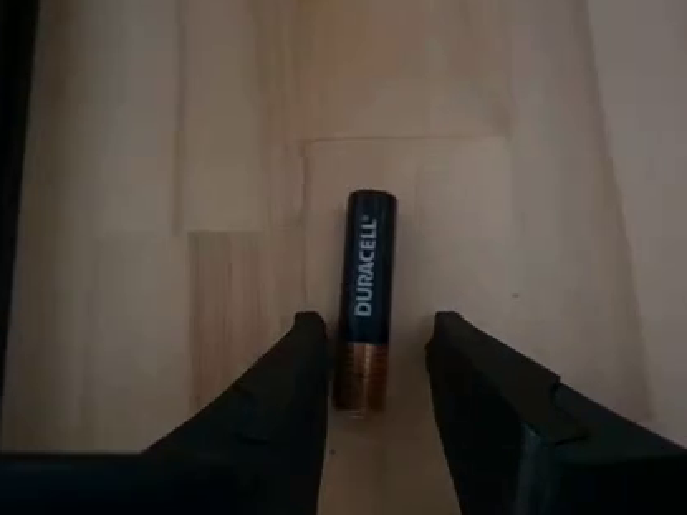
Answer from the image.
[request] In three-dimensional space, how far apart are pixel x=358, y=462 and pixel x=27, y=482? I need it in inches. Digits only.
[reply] 3.0
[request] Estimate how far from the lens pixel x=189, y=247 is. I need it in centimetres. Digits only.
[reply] 10.8
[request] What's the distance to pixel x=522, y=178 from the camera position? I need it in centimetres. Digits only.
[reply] 11.2
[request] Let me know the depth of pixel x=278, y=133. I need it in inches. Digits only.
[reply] 4.4
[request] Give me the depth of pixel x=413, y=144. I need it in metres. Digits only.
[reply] 0.113
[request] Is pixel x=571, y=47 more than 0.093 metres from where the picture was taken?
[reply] Yes
